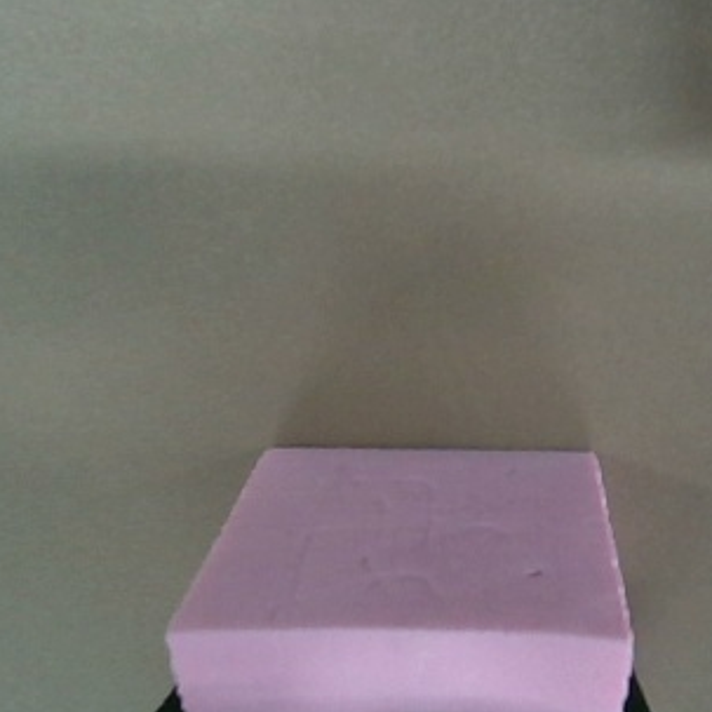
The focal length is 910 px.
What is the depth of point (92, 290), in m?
0.164
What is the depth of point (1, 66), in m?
0.153
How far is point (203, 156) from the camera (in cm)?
15.6
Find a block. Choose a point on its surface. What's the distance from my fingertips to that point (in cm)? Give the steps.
Where the fingertips would meet: pixel (415, 711), depth ≈ 16.4 cm
Block: pixel (400, 637), depth ≈ 11.5 cm
Ahead = object depth − fingertip depth = 11.5 − 16.4 = -4.9 cm
Right of the fingertips ≈ 0.1 cm
Down from the fingertips ≈ -2.8 cm
Total distance = √(ahead² + right² + down²) = √((-4.9)² + 0.1² + (-2.8)²) = 5.6 cm
